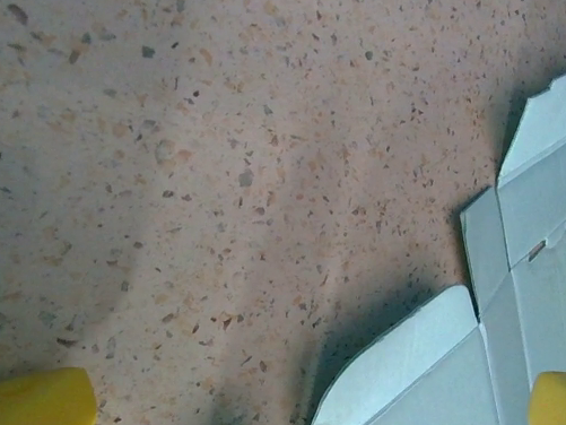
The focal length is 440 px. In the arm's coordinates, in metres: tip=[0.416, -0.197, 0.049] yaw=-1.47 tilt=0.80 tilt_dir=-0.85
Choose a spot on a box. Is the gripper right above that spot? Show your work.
Box: at (420, 421)
Where the gripper would land: (227, 351)
Error right in the image ≈ 0.084 m
Error up in the image ≈ -0.045 m
Image right, in the arm's axes = (cos(yaw), sin(yaw)) = (cos(-1.47), sin(-1.47)) = (0.101, -0.995)
Image up, in the arm's axes = (-sin(yaw), cos(yaw)) = (0.995, 0.101)
Move = error right × image right + error up × image up = 0.084 × (0.101, -0.995) + (-0.045) × (0.995, 0.101) = (-0.036, -0.088) m
New position = tip + move = (0.416, -0.197) + (-0.036, -0.088) = (0.380, -0.285) m
Length of the move = √((-0.036)² + (-0.088)²) = 0.095 m
Lined up (within 0.02 m)? 0.095 ≥ 0.02, so no
